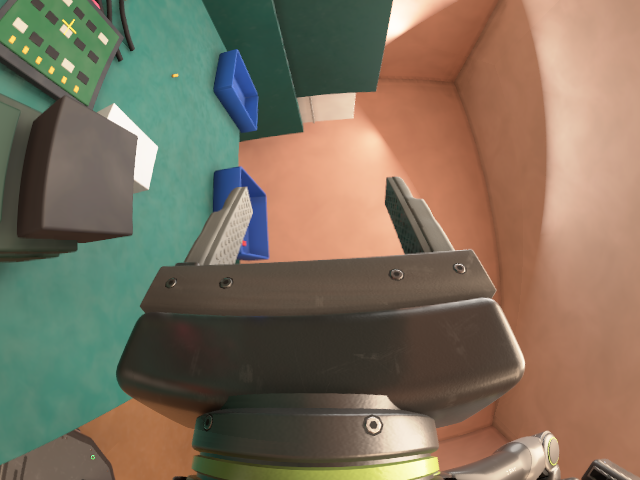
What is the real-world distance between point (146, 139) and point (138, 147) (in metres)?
0.026

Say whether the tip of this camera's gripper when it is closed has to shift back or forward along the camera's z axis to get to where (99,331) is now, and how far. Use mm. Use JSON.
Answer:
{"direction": "forward", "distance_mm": 95}

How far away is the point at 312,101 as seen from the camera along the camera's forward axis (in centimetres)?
138.2

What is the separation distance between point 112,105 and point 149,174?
0.124 meters

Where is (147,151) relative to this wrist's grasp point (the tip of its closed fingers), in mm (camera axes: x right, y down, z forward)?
(-261, -106, 156)

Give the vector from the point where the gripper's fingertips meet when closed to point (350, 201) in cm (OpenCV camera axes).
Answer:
(24.9, -28.3, 190.9)

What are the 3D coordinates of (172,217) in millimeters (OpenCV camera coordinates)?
(-317, -48, 493)

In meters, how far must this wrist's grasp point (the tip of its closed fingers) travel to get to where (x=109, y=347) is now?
0.376

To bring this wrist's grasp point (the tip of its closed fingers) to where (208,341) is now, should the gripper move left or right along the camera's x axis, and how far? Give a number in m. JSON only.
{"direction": "left", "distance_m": 0.026}

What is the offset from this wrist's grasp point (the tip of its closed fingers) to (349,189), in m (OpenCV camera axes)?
(0.244, -0.385, 1.922)

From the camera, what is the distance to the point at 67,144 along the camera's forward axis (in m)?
0.079

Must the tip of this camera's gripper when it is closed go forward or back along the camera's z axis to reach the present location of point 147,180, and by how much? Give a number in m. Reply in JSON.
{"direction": "forward", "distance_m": 0.160}

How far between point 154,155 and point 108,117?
114 millimetres

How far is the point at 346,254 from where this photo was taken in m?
2.022

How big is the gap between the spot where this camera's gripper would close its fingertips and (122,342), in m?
0.385

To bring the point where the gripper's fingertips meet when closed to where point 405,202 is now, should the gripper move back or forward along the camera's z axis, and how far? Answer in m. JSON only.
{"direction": "back", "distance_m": 0.034}

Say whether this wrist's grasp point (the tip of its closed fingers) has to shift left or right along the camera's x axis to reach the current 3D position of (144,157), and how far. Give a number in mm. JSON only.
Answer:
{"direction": "left", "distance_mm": 260}

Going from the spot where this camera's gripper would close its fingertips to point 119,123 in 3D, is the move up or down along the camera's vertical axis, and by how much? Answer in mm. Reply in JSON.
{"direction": "up", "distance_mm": 127}

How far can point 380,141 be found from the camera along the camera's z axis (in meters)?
2.121

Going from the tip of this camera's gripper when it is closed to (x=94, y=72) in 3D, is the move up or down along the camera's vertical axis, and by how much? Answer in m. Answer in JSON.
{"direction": "up", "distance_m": 0.212}
